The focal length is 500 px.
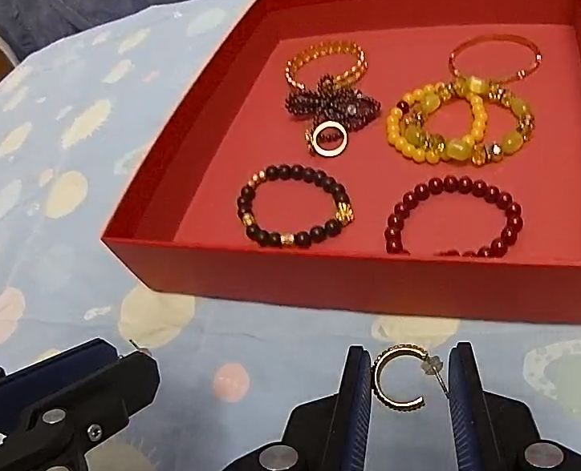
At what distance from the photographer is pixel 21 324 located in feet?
1.014

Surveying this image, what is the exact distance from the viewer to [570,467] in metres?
0.065

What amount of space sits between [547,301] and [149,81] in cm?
39.1

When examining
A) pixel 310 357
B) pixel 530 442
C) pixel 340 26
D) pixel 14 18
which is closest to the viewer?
pixel 530 442

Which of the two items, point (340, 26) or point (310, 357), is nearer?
point (310, 357)

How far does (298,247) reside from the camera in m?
0.254

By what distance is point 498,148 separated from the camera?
0.240 meters

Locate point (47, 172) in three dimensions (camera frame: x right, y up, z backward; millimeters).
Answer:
(-223, 55, -411)

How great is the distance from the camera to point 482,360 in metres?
0.189

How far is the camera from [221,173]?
0.314 metres

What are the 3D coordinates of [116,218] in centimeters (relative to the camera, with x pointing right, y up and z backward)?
(-9.2, 0.9, -24.9)

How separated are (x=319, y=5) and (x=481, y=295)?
272 millimetres

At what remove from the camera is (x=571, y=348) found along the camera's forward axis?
17.6 centimetres

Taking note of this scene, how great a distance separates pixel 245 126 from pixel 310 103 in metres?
0.051

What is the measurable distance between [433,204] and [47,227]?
0.291 metres

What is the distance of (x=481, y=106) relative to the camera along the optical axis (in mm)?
265

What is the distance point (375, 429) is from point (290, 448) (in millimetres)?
118

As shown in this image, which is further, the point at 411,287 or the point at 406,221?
the point at 406,221

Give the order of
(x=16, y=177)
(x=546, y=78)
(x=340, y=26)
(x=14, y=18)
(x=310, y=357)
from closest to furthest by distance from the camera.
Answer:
(x=310, y=357), (x=546, y=78), (x=340, y=26), (x=16, y=177), (x=14, y=18)

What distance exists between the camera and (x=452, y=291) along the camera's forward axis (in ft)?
0.600

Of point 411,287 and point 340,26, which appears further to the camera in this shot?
point 340,26

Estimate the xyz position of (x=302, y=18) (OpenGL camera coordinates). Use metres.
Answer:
(0.003, 0.170, -0.368)

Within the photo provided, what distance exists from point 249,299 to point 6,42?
1.301 meters
